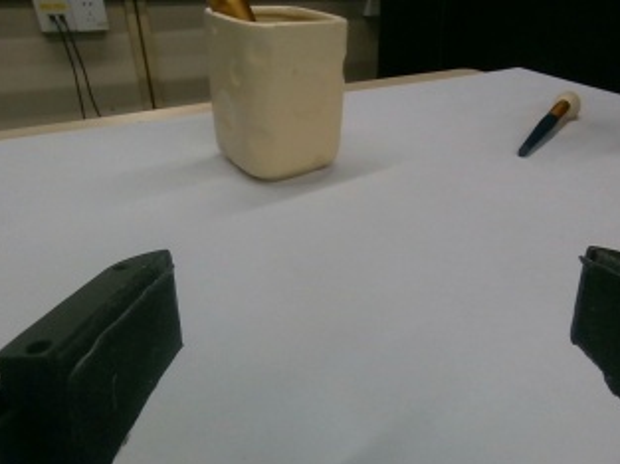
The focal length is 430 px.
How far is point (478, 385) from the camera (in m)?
0.179
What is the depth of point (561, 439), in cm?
16.1
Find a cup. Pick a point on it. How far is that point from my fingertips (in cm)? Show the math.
Where the fingertips would meet: pixel (369, 266), depth ~ 11.4 cm
Cup: pixel (278, 90), depth ~ 28.0 cm
Forward = object depth - fingertip depth = 28.0 - 11.4 = 16.6 cm
Right of the fingertips ~ -4.6 cm
Down from the fingertips ~ -10.4 cm
Distance = sqrt(forward**2 + right**2 + down**2) = sqrt(16.6**2 + (-4.6)**2 + (-10.4)**2) = 20.1 cm
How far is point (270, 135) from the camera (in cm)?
29.6
